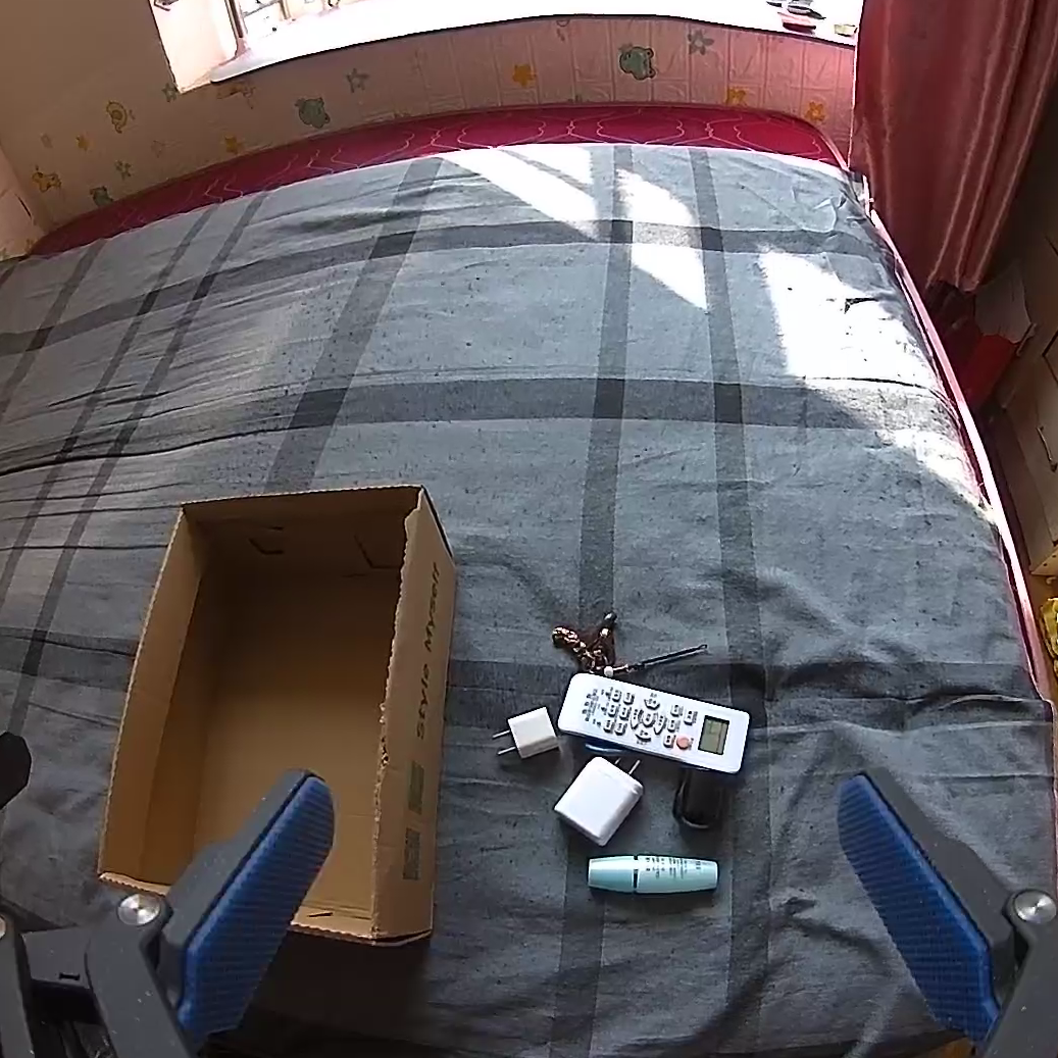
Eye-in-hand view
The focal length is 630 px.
| nearest pick (the empty cardboard box, the teal tube) | The teal tube. |
| real distance the white remote located at (654, 721) to the empty cardboard box located at (287, 704) | 0.294 m. |
| the larger white charger physical width | 0.045 m. |
| the white remote distance to camera | 0.442 m. |
| point-to-point distance the teal tube located at (651, 874)–the black cylinder located at (697, 798) | 0.061 m. |
| the small white plug z distance from camera | 0.434 m. |
